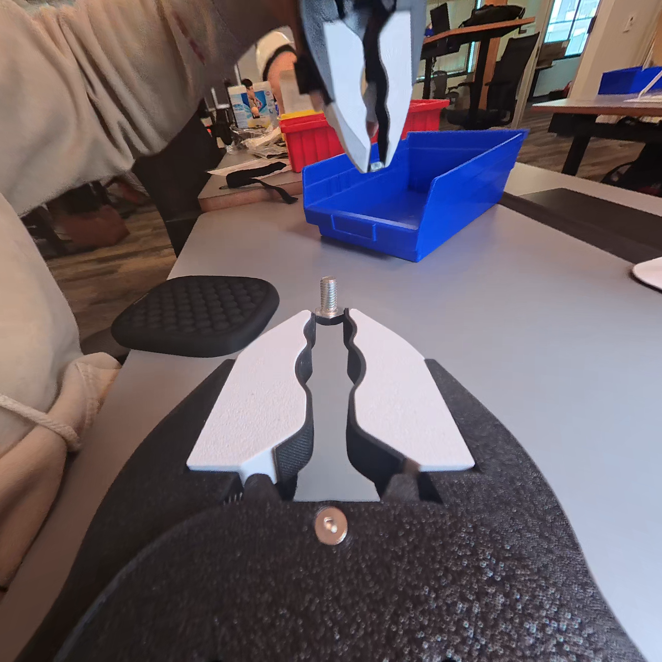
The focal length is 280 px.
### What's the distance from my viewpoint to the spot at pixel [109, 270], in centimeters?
238.2 centimeters

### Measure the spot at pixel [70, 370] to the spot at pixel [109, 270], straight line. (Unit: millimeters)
2751 millimeters

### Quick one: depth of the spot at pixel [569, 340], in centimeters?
23.7 centimeters

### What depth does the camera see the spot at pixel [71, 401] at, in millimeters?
230 millimeters

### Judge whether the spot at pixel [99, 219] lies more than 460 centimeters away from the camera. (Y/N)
N

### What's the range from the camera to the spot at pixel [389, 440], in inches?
2.7 inches

